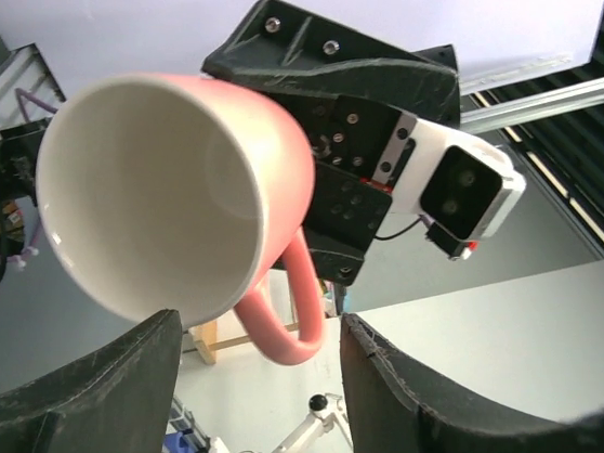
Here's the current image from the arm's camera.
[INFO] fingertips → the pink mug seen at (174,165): 7 centimetres.
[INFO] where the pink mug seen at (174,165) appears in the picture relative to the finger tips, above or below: Above.
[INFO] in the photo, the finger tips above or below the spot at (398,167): Below.
